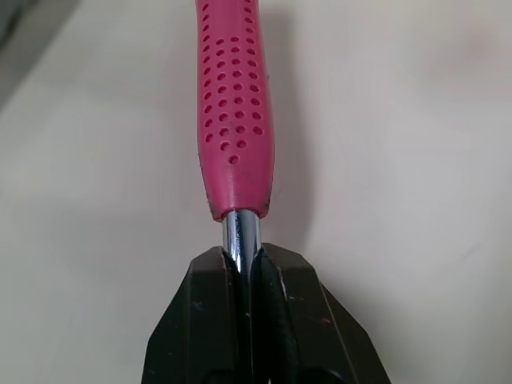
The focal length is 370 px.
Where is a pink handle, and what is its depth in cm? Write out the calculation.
Pixel: (234, 118)
Endpoints: (198, 110), (269, 109)
Apparent span = sqrt((269 - 198)^2 + (110 - 109)^2) = 71 px
True span: about 2.1 cm
Depth = focal length * true span / apparent span = 370 * 2.1 / 71 = 10.9 cm
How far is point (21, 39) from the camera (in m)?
0.142
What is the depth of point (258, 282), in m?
0.087
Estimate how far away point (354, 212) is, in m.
0.110
